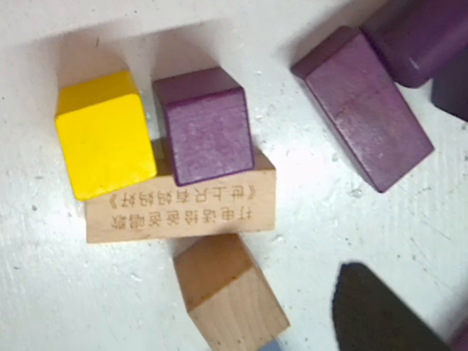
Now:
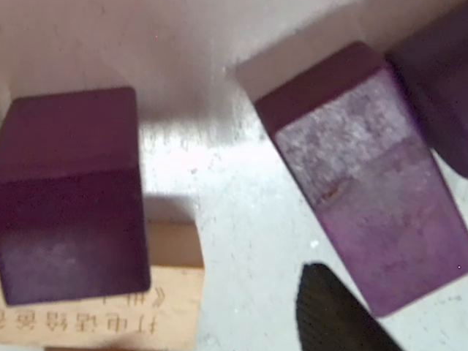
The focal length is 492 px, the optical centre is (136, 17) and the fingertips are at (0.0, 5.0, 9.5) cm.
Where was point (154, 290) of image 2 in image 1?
[249, 186]
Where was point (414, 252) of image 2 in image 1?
[394, 145]
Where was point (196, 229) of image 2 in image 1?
[265, 154]
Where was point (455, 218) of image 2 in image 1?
[414, 121]
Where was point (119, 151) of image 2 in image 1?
[233, 85]
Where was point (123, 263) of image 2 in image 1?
[241, 150]
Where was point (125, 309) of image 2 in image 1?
[233, 202]
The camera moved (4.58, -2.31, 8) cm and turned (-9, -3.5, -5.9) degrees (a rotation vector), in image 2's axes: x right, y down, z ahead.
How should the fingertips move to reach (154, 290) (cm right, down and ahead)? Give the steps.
Same point in image 1: (249, 186)
Lens distortion: small
With the camera's turn undone = (249, 186) rotated by (9, 3.5, 5.9) degrees = (262, 117)
Parallax in y = 117 - 290 = -173 px
Pixels from centre = 117 - 17 = 100 px
Depth = (focal length * move down - pixels from centre * move ahead) / parallax = (492 * (-2.31) - 100 * 8) / (-173) = (-1136.52 - 800) / (-173) = -1936.52 / (-173) = 11.2 cm
Right of the camera ≈ 0.4 cm
Down from the camera ≈ 5.8 cm
From the fingertips = (right, down, depth) - fingertips = (0.4, 5.8, 11.2) - (0.0, 5.0, 9.5) = (0.4, 0.8, 1.7) cm
Would the fingertips close on that exact spot? maybe
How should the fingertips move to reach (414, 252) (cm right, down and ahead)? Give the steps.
Same point in image 1: (394, 145)
Lens distortion: small
With the camera's turn undone = (394, 145) rotated by (9, 3.5, 5.9) degrees = (414, 95)
Parallax in y = 95 - 252 = -157 px
Pixels from centre = 95 - 17 = 78 px
Depth = (focal length * move down - pixels from centre * move ahead) / parallax = (492 * (-2.31) - 78 * 8) / (-157) = (-1136.52 - 624) / (-157) = -1760.52 / (-157) = 11.2 cm
Right of the camera ≈ 6.3 cm
Down from the camera ≈ 5.0 cm
From the fingertips = (right, down, depth) - fingertips = (6.3, 5.0, 11.2) - (0.0, 5.0, 9.5) = (6.3, 0.0, 1.7) cm
Would the fingertips close on that exact spot? no
